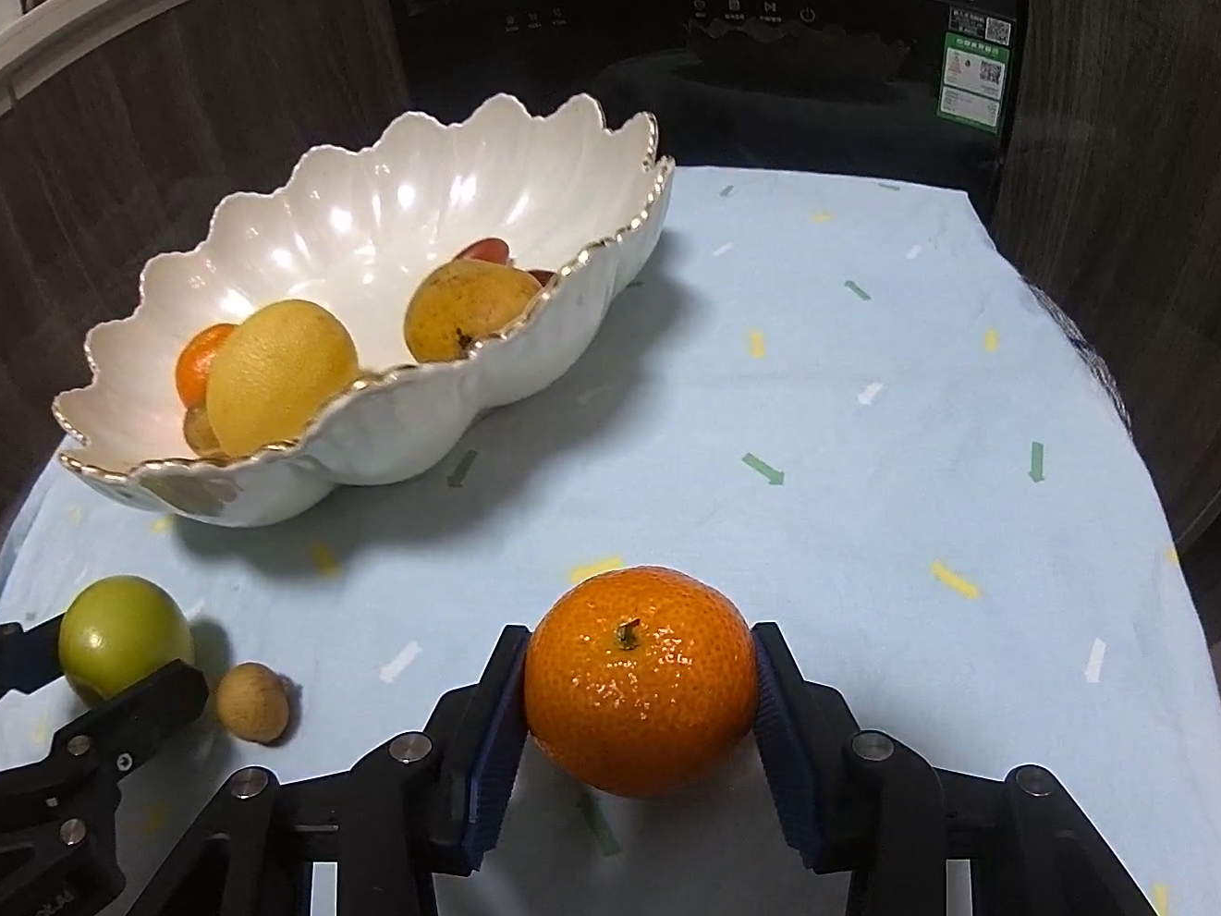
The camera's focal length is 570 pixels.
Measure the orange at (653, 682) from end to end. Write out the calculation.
Actual size ≈ 4.2 cm
Endpoints: (524, 682), (757, 682)
Apparent size = 757 - 524 = 233 px
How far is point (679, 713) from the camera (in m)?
0.089
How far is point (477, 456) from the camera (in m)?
0.187
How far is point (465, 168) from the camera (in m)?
0.272
